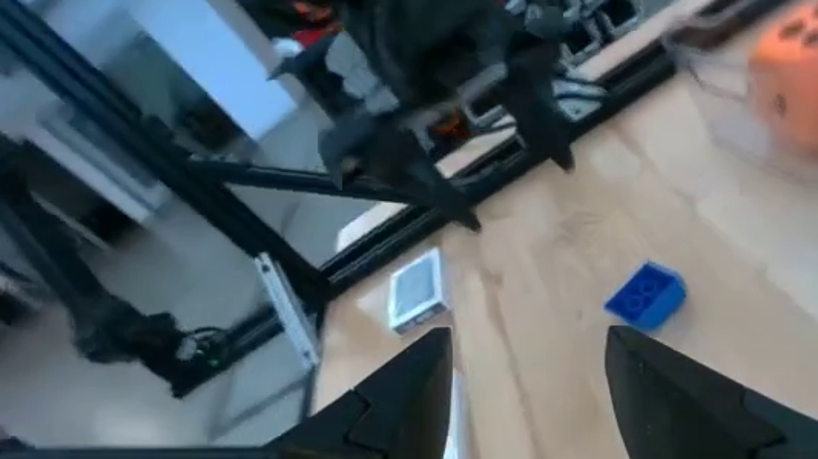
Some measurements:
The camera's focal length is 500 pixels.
Q1. distance from fingertips to the glossy blue brick at (649, 298) in inches?
A1. 10.3 in

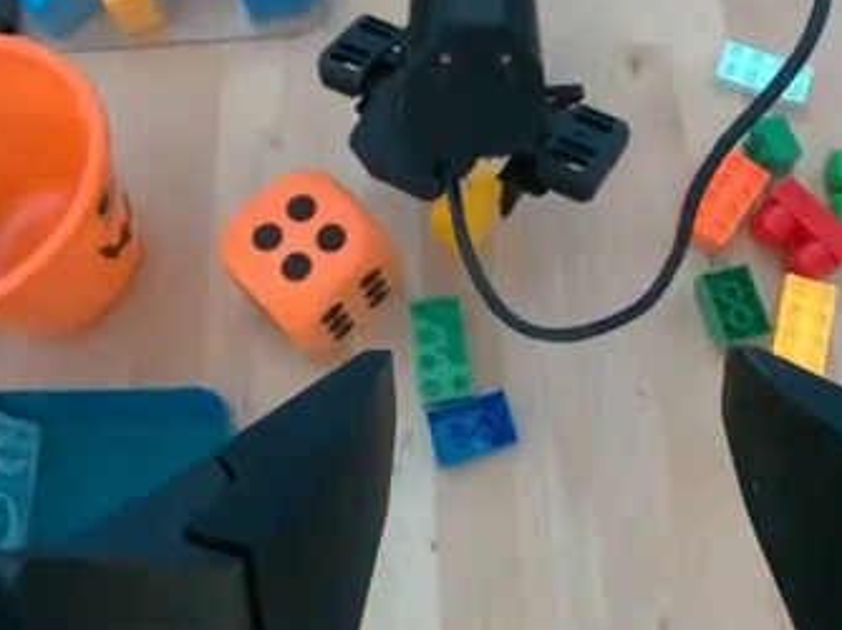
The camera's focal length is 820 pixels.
Q2. distance from fingertips to the blue brick at (475, 427) in inches?
A2. 14.8 in

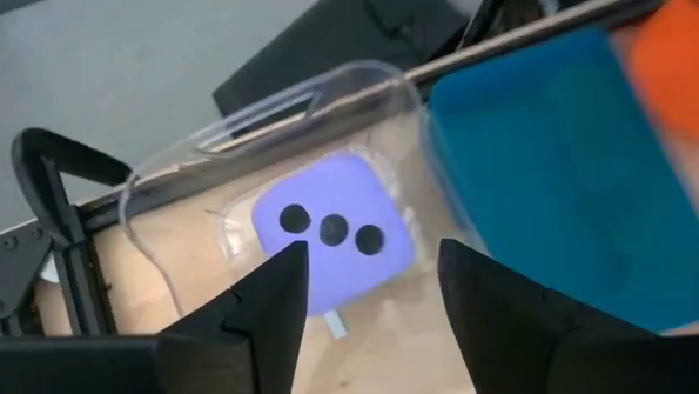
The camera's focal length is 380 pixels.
Q3. distance from fingertips to the purple die at (328, 207) in inches?
A3. 4.1 in

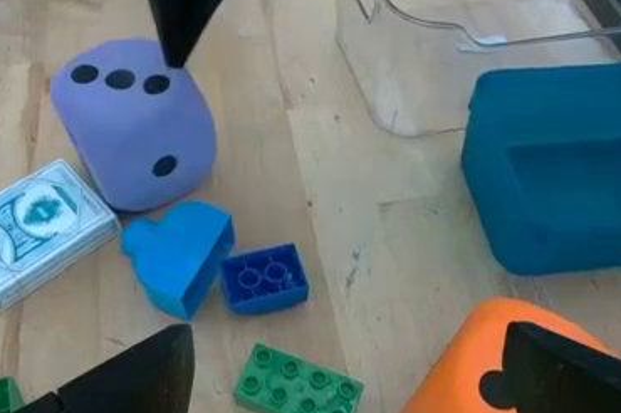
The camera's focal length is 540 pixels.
Q4. distance from fingertips to the blue brick at (264, 276) in inches?
A4. 8.3 in

